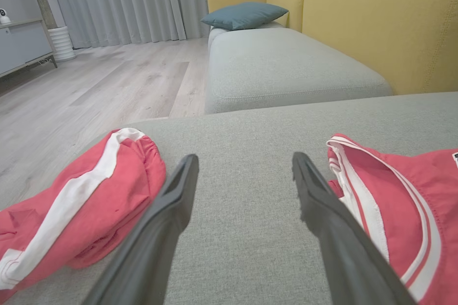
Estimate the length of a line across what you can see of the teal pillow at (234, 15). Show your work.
Physical span ≈ 65.5 cm
Edges: (201, 19), (287, 11)
Span in the image = √((287 − 201)² + (19 − 11)²) = 86 px
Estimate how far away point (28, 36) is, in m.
2.147
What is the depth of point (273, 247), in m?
0.231
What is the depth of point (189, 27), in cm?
351.7
